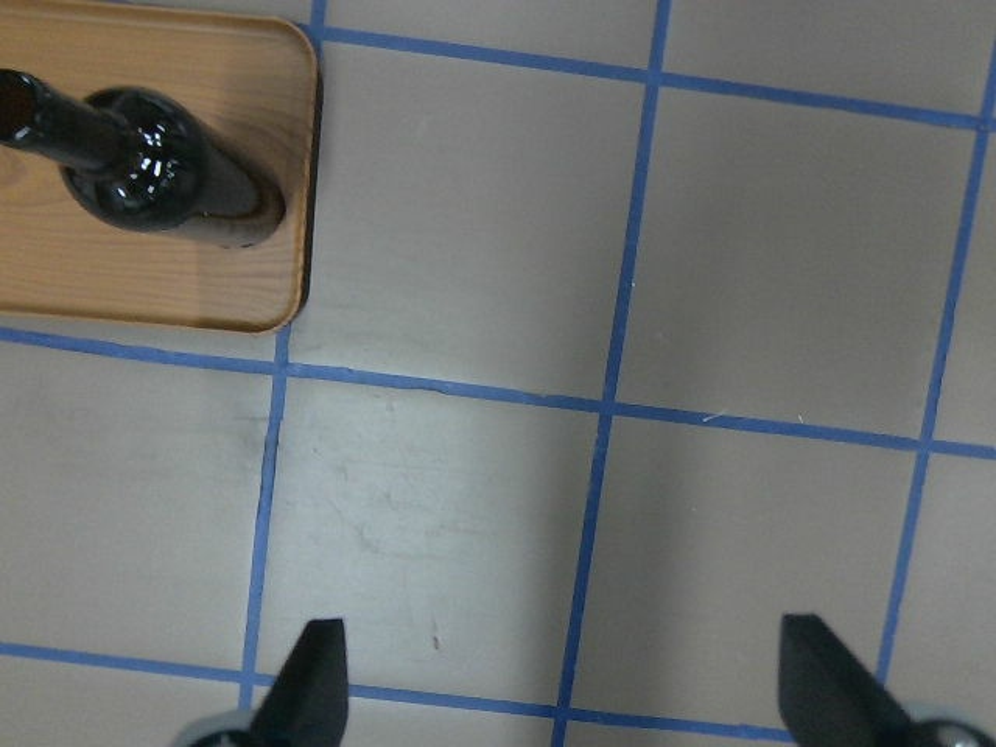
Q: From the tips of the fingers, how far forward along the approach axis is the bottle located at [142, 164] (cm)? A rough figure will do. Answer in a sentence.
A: For the fingertips to be even with the bottle located at [142, 164], the arm must advance 19 centimeters.
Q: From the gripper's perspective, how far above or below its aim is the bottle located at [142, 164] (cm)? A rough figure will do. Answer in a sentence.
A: Measured in the wrist cam image, the bottle located at [142, 164]'s vertical distance from the end effector's aim line is 14 centimeters up.
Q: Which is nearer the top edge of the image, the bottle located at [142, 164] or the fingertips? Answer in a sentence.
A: The bottle located at [142, 164] is nearer the top of the image than the fingertips.
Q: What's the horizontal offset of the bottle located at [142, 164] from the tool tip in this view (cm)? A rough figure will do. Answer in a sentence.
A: In the left-right direction, the bottle located at [142, 164] is displaced from the claw by 18 centimeters to the left.
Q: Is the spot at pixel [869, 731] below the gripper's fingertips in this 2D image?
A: Yes.
